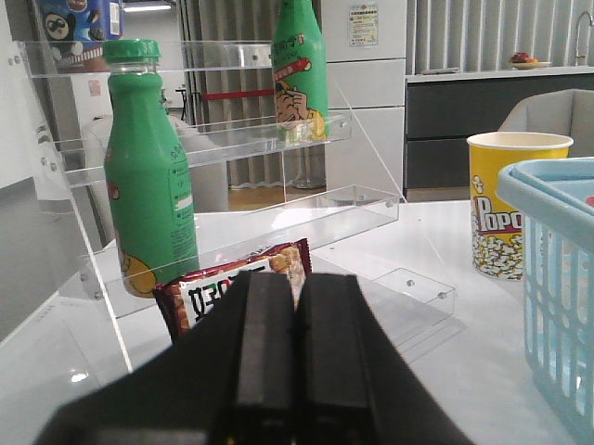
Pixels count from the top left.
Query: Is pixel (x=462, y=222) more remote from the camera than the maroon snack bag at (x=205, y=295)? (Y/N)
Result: Y.
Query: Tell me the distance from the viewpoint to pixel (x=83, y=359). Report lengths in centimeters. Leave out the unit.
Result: 47.7
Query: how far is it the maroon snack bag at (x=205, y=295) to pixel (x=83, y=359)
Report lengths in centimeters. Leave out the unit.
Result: 21.6
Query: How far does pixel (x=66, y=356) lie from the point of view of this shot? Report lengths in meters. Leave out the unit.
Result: 0.484
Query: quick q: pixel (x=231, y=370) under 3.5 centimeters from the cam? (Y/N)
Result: N.
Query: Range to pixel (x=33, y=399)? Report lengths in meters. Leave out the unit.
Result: 0.419
